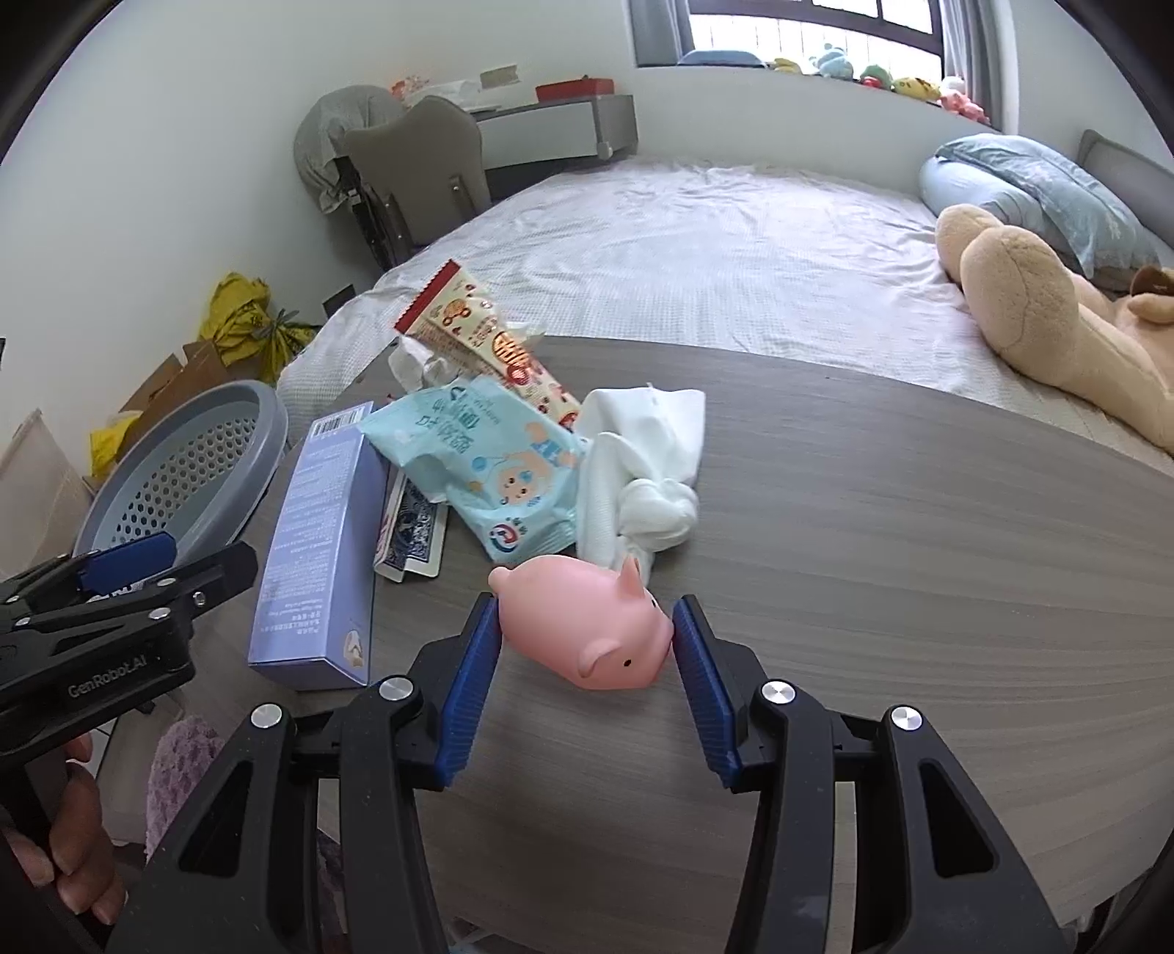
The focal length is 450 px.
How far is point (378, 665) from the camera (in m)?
0.158
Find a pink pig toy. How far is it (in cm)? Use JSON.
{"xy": [585, 621], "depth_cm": 10.5}
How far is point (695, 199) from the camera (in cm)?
82.8
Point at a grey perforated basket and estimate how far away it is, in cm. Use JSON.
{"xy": [202, 468], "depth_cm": 34.5}
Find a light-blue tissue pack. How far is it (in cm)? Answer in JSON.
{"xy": [475, 448], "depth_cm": 17.6}
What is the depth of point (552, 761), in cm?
12.8
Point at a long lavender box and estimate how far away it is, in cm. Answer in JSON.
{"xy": [312, 624], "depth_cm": 13.8}
